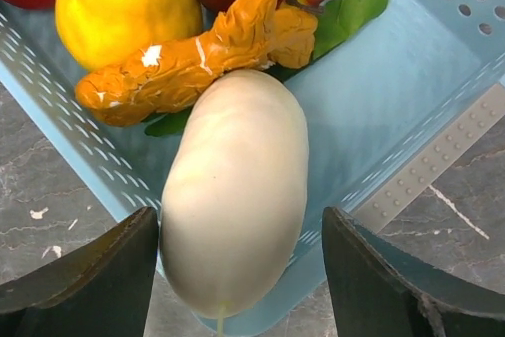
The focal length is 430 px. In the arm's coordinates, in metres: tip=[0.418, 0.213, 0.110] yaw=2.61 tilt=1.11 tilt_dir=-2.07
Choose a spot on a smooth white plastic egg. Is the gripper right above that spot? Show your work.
Smooth white plastic egg: pixel (234, 180)
Where the gripper would land: (239, 215)
Error right in the image ≈ 0.000 m
Error up in the image ≈ 0.008 m
Image right, in the arm's axes = (cos(yaw), sin(yaw)) = (cos(2.61), sin(2.61)) = (-0.862, 0.507)
Image up, in the arm's axes = (-sin(yaw), cos(yaw)) = (-0.507, -0.862)
Move = error right × image right + error up × image up = 0.000 × (-0.862, 0.507) + 0.008 × (-0.507, -0.862) = (-0.004, -0.007) m
Goal = tip + move = (0.418, 0.213) + (-0.004, -0.007) = (0.414, 0.206) m
Distance to move = √((-0.004)² + (-0.007)²) = 0.008 m
Lined up (within 0.02 m)? 0.008 < 0.02, so yes
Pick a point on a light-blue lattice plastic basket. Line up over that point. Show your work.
Light-blue lattice plastic basket: pixel (473, 6)
Where the gripper would land: (239, 215)
Error right in the image ≈ 0.116 m
Error up in the image ≈ 0.112 m
Image right, in the arm's axes = (cos(yaw), sin(yaw)) = (cos(2.61), sin(2.61)) = (-0.862, 0.507)
Image up, in the arm's axes = (-sin(yaw), cos(yaw)) = (-0.507, -0.862)
Move = error right × image right + error up × image up = 0.116 × (-0.862, 0.507) + 0.112 × (-0.507, -0.862) = (-0.157, -0.038) m
Goal = tip + move = (0.418, 0.213) + (-0.157, -0.038) = (0.261, 0.175) m
Distance to move = √((-0.157)² + (-0.038)²) = 0.162 m
Lined up to begin with (within 0.02 m)? 0.162 ≥ 0.02, so no
